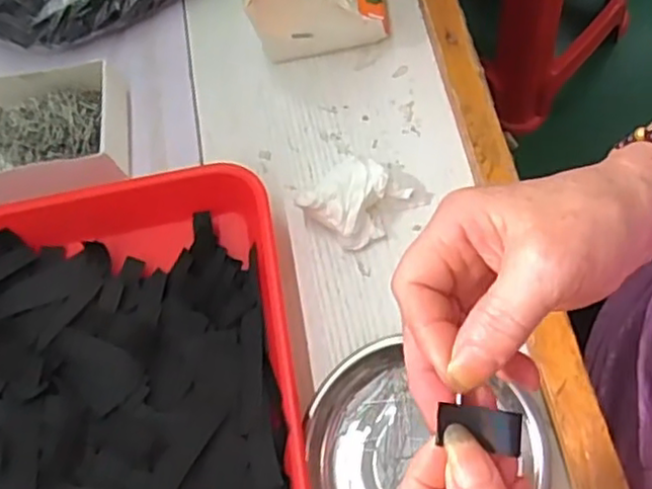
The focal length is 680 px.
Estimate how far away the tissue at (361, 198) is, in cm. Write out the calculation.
Opposite edges: (325, 229), (404, 170)
Real size ≈ 6.4 cm
Size in pixels = √((404 - 325)² + (229 - 170)²) = 99 px
Distance = focal length × real size / size in pixels = 680 × 6.4 / 99 = 44.0 cm
